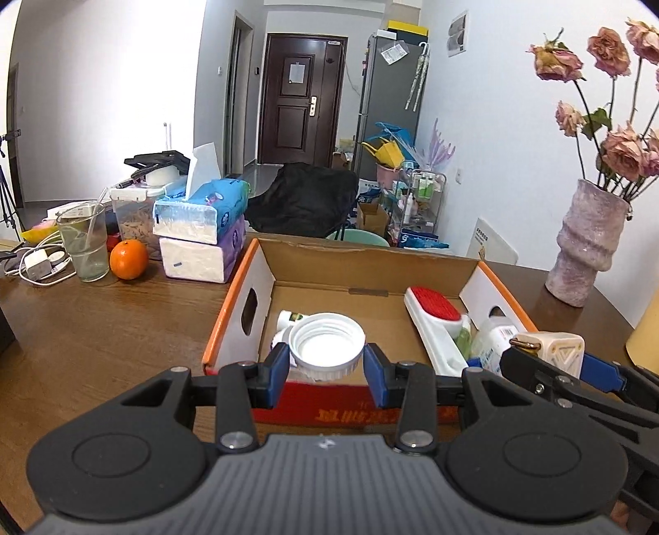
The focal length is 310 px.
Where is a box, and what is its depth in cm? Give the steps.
Pixel: (371, 216)
Edges: (357, 218), (388, 220)
Span in pixels = sqrt((388 - 357)**2 + (220 - 218)**2) = 31 px
True span ~ 23.4 cm
Distance from the camera = focal length * true span / span in pixels = 310 * 23.4 / 31 = 234.0 cm
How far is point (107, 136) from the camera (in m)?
2.193
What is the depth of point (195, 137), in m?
2.346
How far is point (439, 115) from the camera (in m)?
2.060
